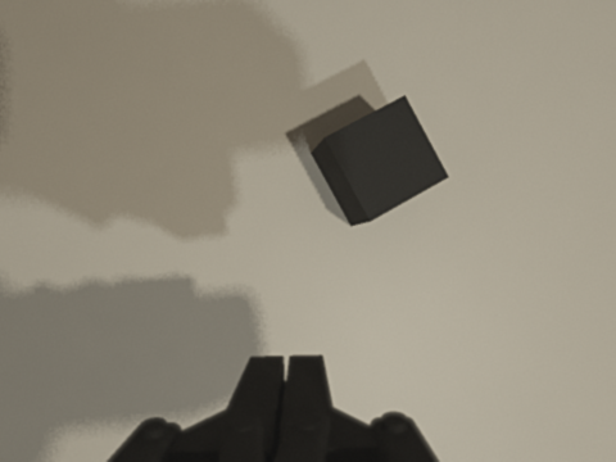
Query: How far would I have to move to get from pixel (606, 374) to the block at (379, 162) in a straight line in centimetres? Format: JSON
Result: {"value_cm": 13.2}
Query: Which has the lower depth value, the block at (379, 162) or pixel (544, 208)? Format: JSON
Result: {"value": "block at (379, 162)"}
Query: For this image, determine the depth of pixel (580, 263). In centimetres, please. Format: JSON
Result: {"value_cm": 24.9}
